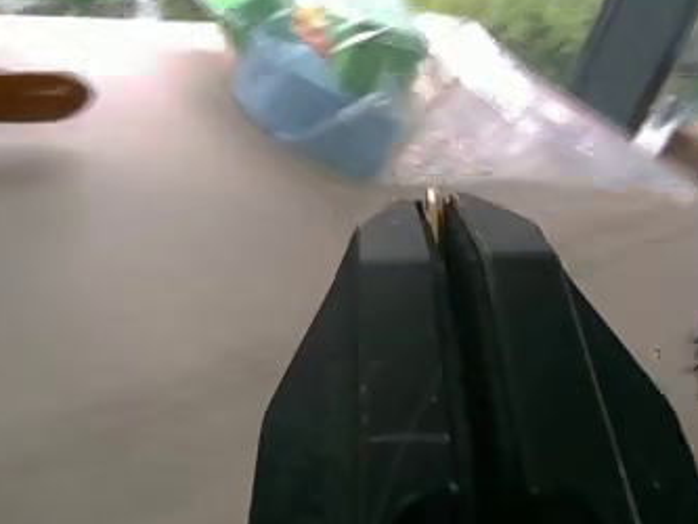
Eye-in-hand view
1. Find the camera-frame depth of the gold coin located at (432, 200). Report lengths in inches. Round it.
4
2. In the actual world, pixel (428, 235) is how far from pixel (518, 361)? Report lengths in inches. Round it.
1
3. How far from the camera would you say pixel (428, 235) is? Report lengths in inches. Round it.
3
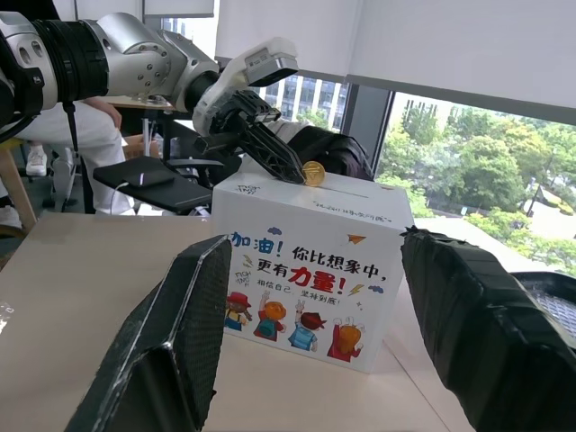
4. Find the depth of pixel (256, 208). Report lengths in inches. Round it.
12
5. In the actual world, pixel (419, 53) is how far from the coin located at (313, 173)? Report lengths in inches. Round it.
19
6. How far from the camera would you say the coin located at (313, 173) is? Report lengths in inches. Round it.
14
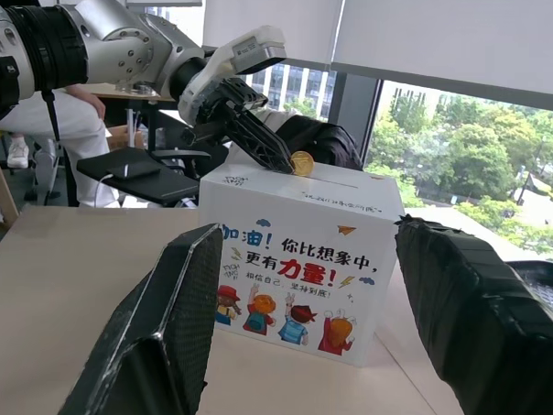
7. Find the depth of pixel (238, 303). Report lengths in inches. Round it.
13
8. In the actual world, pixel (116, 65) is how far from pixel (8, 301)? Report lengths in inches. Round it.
10
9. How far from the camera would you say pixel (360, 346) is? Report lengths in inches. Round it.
12
